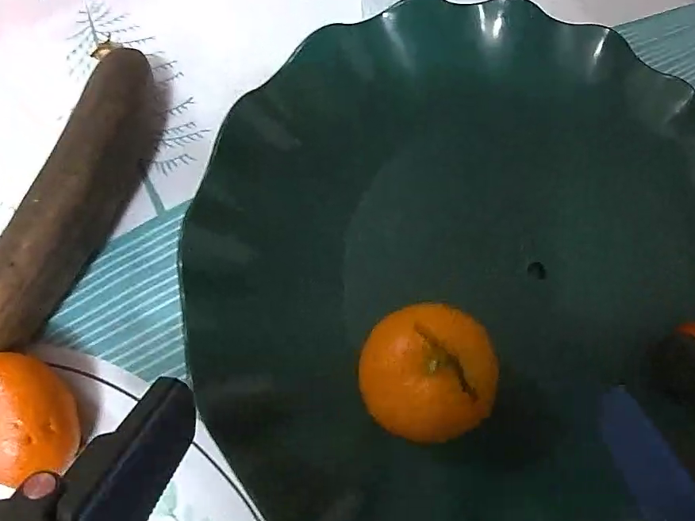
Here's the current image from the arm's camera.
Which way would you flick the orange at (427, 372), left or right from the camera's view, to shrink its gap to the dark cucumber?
Left
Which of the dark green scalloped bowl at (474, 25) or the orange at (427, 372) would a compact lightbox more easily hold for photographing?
The orange
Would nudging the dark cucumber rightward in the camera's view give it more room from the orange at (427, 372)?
No
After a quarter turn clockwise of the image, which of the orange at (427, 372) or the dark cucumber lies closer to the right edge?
The dark cucumber
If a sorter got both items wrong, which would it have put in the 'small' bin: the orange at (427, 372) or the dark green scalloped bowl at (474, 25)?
The dark green scalloped bowl
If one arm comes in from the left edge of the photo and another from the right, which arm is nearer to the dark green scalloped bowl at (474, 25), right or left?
Right
